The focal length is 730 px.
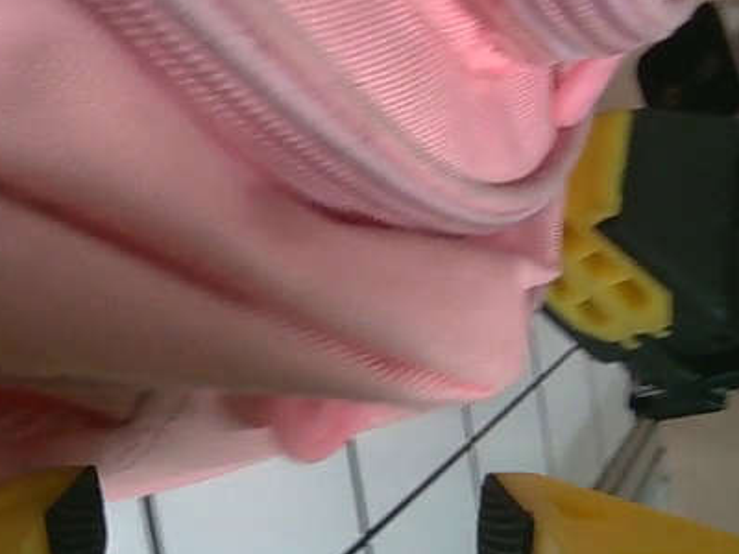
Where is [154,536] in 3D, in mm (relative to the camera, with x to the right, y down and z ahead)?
(-61, 73, 204)

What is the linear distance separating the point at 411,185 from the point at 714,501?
2.305 ft

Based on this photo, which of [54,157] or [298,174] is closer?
[54,157]

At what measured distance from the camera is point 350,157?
0.324ft

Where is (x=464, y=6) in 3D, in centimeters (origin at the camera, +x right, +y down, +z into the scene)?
(1.3, -3.9, 10.5)

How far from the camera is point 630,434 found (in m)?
0.629

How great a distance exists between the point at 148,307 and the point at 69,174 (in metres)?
0.020

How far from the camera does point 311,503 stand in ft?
0.874

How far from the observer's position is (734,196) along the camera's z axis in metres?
0.199

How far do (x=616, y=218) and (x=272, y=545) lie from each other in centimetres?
15.2

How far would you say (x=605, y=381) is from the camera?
577 millimetres

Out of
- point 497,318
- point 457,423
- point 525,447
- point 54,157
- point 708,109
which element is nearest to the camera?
point 54,157

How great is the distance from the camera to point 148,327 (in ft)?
0.305

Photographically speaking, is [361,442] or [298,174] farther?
[361,442]

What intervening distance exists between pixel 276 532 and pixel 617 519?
18.7cm

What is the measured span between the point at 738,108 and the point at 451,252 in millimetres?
165

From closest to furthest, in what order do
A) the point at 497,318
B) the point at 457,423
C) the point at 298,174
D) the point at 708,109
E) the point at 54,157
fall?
the point at 54,157
the point at 298,174
the point at 497,318
the point at 708,109
the point at 457,423

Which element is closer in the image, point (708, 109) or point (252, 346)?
point (252, 346)

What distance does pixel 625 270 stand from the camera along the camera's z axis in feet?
0.619

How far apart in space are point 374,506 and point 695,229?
0.562 ft

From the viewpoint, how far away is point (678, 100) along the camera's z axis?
0.860ft

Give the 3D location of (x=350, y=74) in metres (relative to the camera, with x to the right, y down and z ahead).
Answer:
(-0.003, -0.026, 0.094)

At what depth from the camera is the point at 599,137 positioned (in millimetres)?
190
